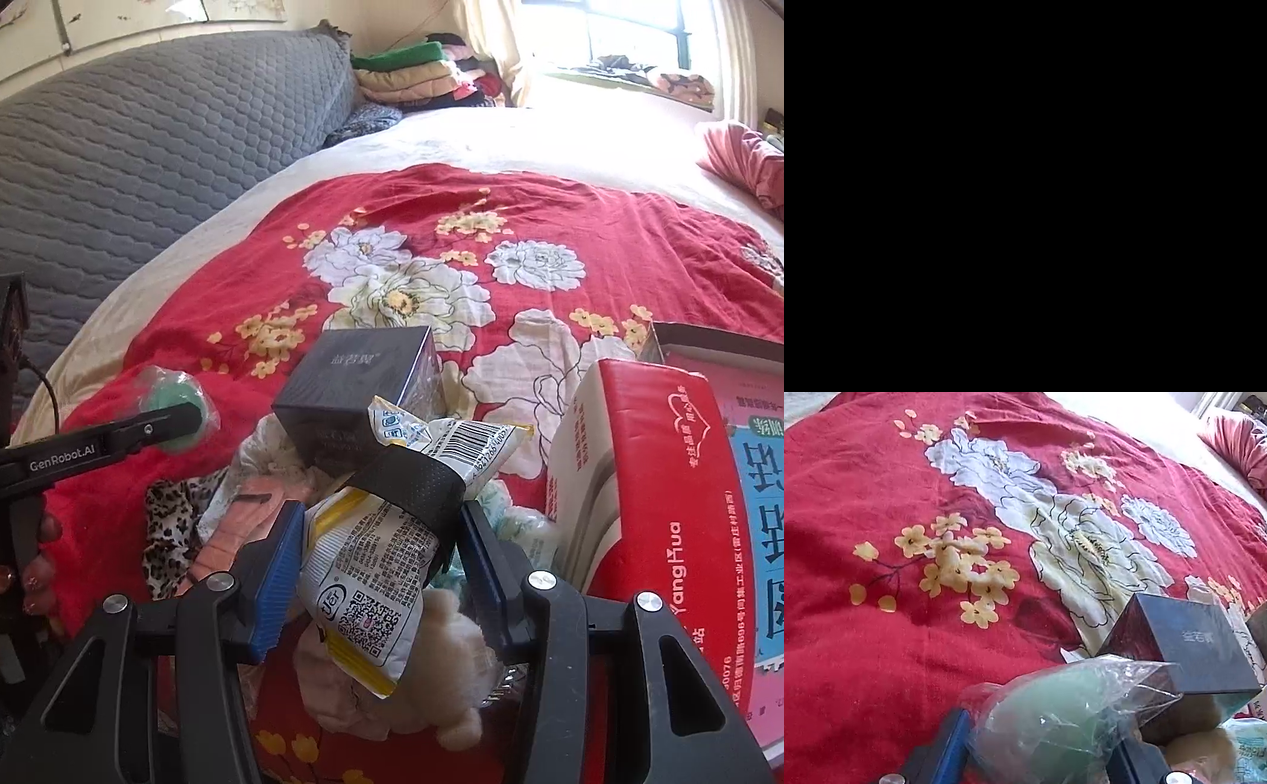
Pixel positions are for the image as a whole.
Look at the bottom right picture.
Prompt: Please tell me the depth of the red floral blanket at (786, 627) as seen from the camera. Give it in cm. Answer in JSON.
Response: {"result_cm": 16.2}

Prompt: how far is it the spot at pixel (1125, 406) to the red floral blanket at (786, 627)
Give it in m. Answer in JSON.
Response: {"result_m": 1.017}

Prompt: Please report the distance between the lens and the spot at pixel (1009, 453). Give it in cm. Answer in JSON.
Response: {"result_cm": 40.0}

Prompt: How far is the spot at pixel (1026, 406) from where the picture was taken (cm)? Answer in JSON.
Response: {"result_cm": 49.5}

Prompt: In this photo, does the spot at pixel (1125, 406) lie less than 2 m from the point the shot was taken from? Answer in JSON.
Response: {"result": true}

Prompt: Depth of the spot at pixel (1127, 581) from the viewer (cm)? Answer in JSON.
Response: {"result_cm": 29.7}

